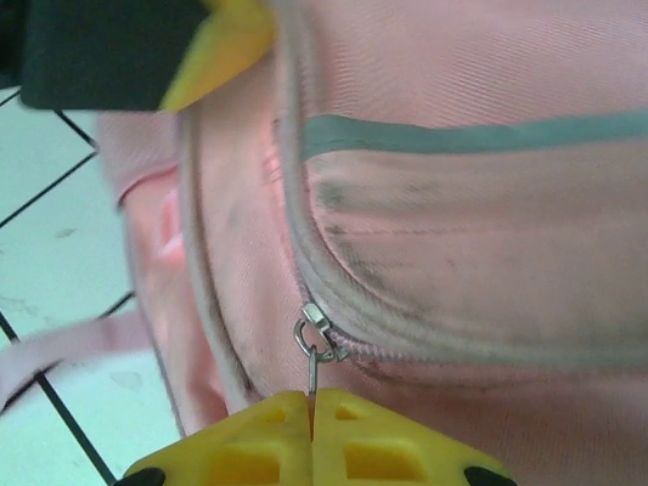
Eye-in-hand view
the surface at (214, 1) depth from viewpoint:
0.107 meters
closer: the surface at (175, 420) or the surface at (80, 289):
the surface at (175, 420)
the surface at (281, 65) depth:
0.136 meters
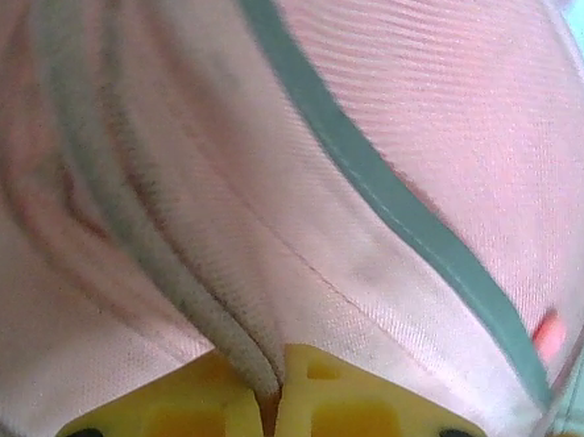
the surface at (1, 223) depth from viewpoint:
0.105 meters
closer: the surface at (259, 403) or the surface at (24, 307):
the surface at (259, 403)
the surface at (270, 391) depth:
0.077 meters
